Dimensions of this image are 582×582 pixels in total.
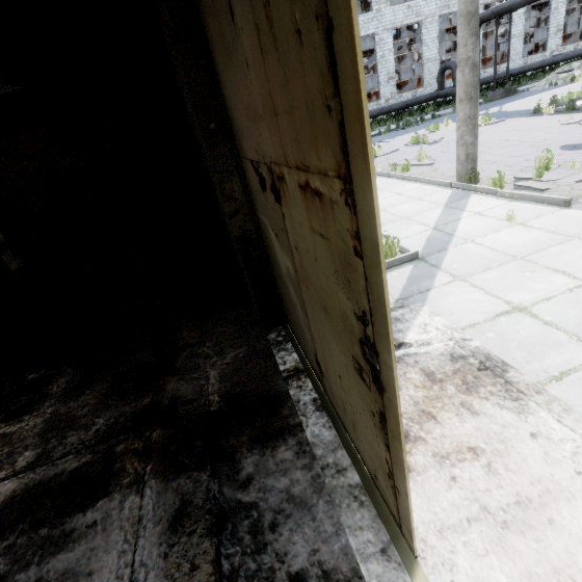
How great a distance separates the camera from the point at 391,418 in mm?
1454

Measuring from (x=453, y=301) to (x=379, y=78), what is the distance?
109ft

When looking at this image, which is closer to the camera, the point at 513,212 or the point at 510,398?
the point at 510,398

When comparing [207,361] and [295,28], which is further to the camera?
[207,361]

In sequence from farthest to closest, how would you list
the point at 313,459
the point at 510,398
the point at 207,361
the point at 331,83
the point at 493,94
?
1. the point at 493,94
2. the point at 207,361
3. the point at 510,398
4. the point at 313,459
5. the point at 331,83

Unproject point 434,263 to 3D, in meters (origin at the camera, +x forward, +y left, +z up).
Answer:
(5.66, -2.39, 0.46)

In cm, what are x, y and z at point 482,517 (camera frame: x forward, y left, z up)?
(211, -118, -140)

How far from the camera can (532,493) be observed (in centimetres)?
225

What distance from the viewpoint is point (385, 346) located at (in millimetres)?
1242

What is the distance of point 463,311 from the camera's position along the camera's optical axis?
4392 mm

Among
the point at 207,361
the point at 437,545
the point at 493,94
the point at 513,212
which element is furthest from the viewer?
the point at 493,94

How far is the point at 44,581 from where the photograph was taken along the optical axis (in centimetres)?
219

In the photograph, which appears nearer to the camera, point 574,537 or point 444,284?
point 574,537

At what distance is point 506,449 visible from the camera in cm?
256

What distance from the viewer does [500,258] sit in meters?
5.33

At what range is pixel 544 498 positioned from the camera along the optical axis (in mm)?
2217

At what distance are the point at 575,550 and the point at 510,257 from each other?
4.27 metres

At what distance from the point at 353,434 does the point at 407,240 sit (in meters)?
5.11

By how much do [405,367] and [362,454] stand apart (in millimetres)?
1342

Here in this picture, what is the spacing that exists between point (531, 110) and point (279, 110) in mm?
20550

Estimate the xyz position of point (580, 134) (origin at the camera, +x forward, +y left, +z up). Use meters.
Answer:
(10.61, -8.83, 4.79)

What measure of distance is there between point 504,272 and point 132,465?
5258mm

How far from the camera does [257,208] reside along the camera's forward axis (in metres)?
3.38
